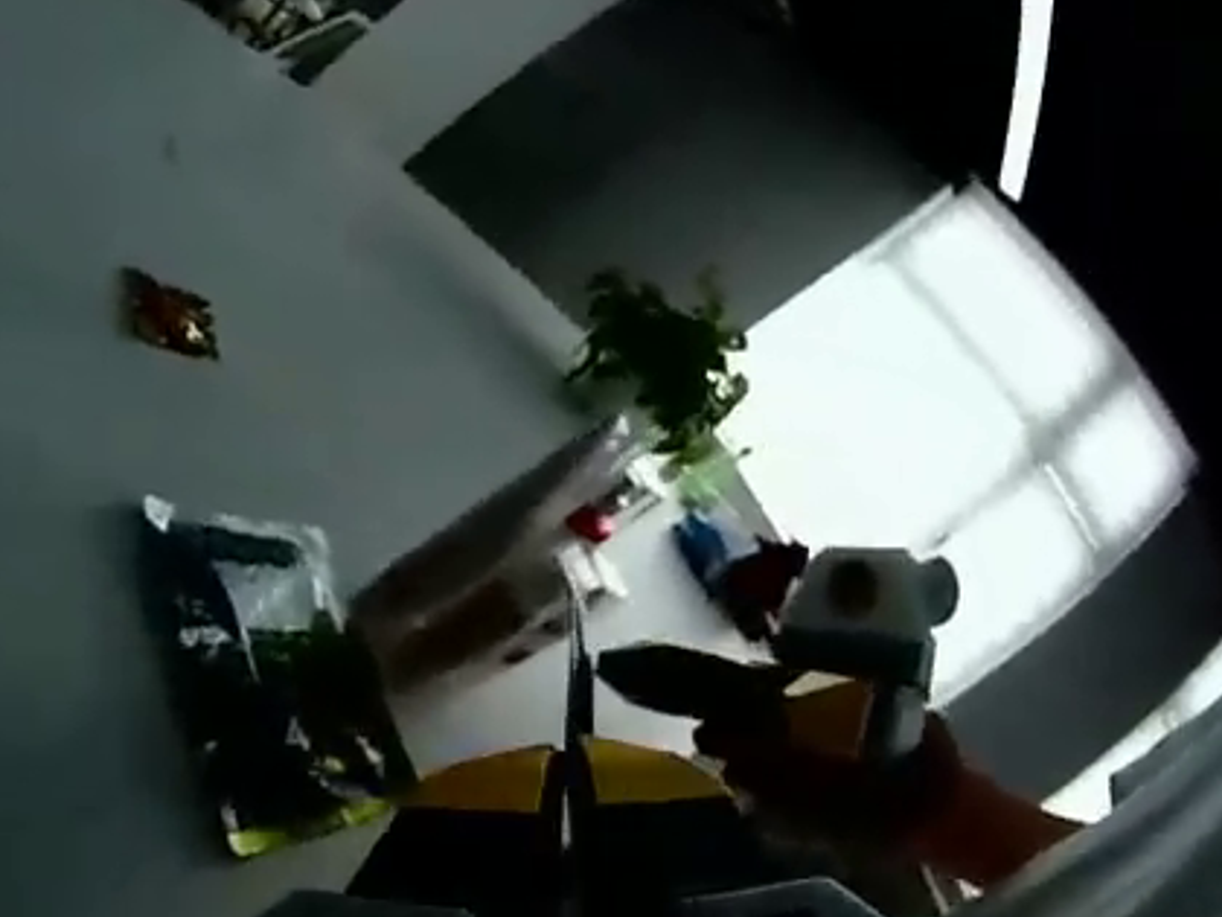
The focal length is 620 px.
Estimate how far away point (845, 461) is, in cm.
236.9
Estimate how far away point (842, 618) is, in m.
0.26
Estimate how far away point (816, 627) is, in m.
0.27
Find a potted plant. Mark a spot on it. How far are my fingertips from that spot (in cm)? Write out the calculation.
Where the fingertips would meet: pixel (530, 697), depth ≈ 12.4 cm
Potted plant: pixel (656, 356), depth ≈ 108.5 cm
Ahead = object depth − fingertip depth = 108.5 − 12.4 = 96.1 cm
Right of the fingertips ≈ 20.7 cm
Down from the fingertips ≈ -23.5 cm
Total distance = √(ahead² + right² + down²) = √(96.1² + 20.7² + (-23.5)²) = 101.1 cm
